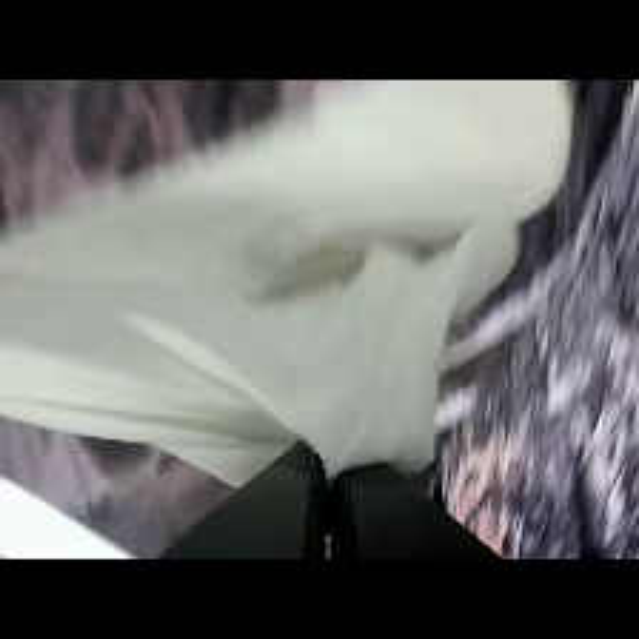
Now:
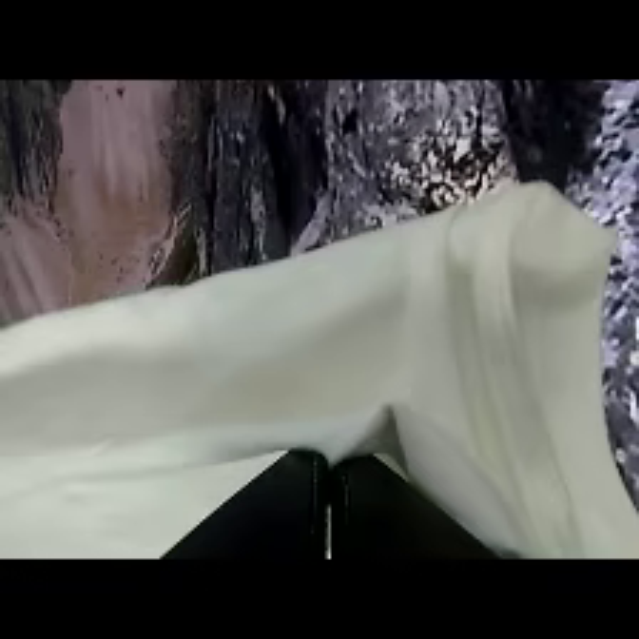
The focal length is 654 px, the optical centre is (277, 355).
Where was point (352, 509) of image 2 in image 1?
on the gripper
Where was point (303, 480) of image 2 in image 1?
on the gripper
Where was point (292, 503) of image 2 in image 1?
on the gripper
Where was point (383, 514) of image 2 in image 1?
on the gripper
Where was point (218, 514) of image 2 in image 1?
on the gripper
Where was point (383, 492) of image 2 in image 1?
on the gripper
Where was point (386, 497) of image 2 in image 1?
on the gripper
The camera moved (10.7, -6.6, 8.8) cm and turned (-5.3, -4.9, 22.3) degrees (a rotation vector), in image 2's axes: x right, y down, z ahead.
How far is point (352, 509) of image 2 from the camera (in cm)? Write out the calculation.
Match in image 1: it moves with the camera, so can't triangulate
Depth ≈ 12.8 cm
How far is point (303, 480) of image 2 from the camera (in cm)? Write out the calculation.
Match in image 1: it moves with the camera, so can't triangulate
Depth ≈ 13.3 cm
